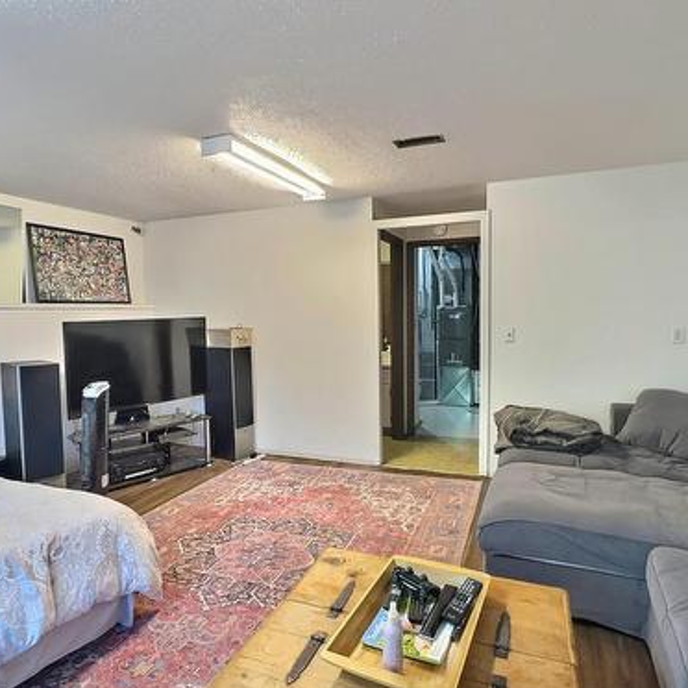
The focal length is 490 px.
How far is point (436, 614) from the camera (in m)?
1.459
